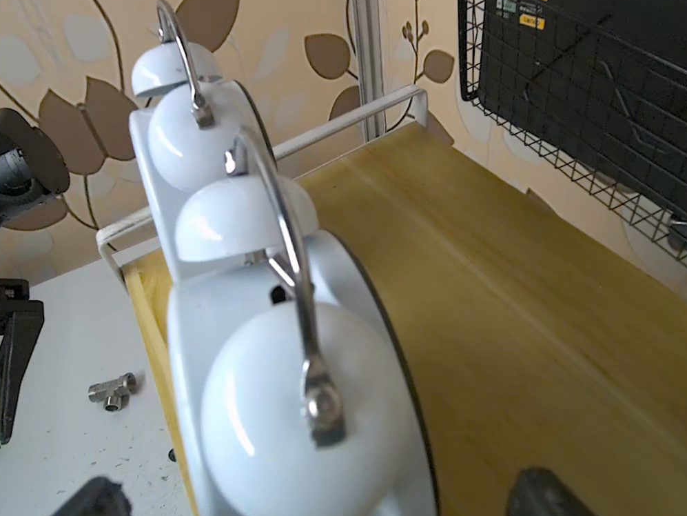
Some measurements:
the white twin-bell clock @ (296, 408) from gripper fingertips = 1.0 inches.
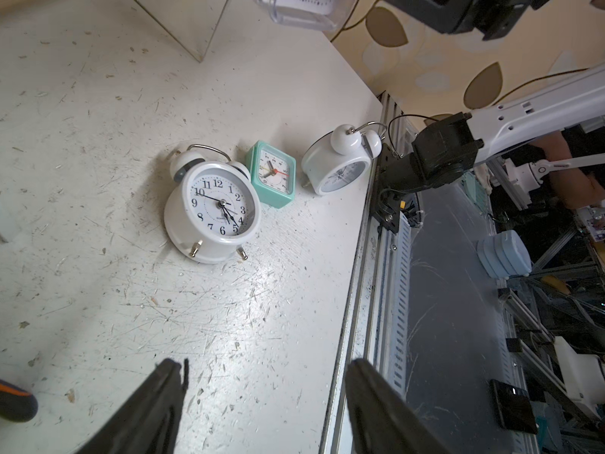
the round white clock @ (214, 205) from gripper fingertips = 6.4 inches.
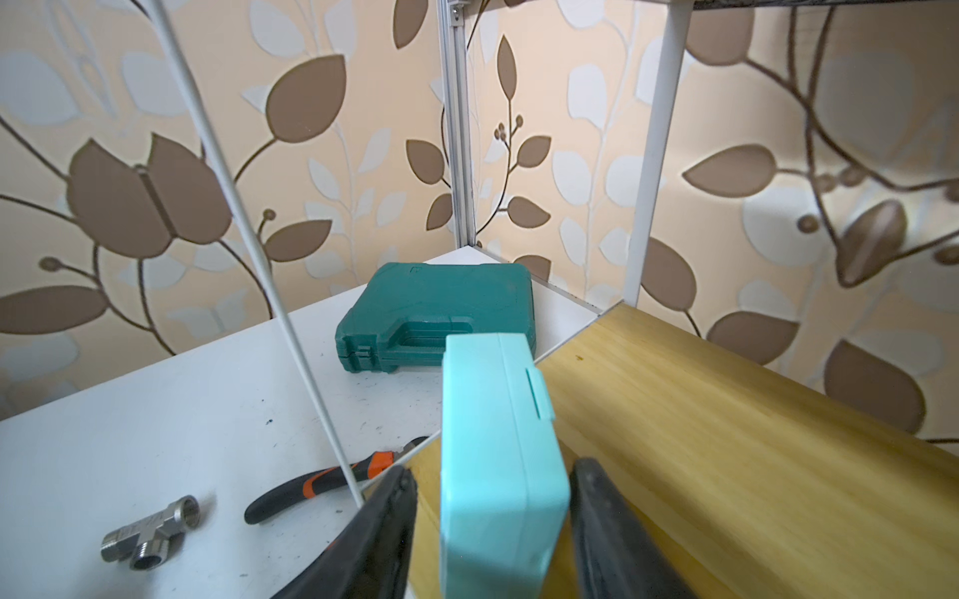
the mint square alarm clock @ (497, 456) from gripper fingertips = 0.7 inches.
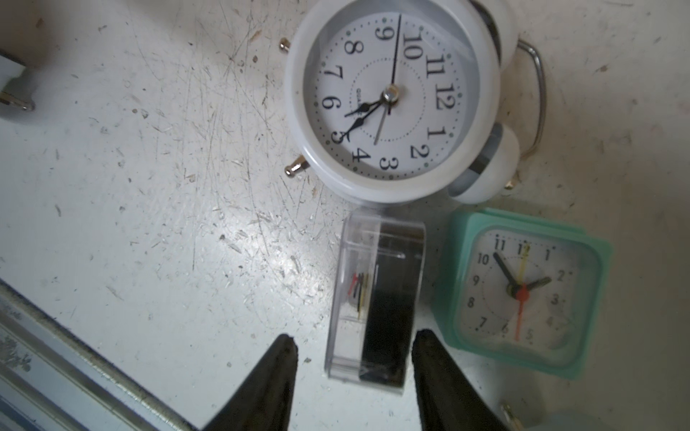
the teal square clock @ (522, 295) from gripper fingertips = 3.2 inches.
